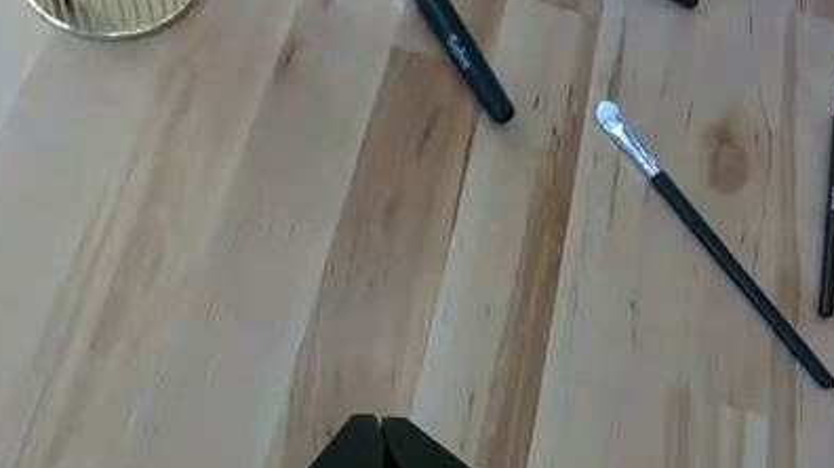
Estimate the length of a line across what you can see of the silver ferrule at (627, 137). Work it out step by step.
Actual size ≈ 3.9 cm
Edge pixels: (599, 105), (658, 174)
Size in the image = √((658 - 599)² + (174 - 105)²) = 91 px
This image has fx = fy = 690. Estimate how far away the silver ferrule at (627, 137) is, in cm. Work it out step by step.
Distance = focal length × actual size / size in the image = 690 × 3.9 / 91 = 29.6 cm
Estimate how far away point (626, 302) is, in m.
0.262
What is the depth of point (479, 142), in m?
0.280
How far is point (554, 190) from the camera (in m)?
0.276
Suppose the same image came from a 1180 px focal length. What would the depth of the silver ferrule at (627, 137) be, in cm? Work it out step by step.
Distance = focal length × actual size / size in the image = 1180 × 3.9 / 91 = 50.6 cm
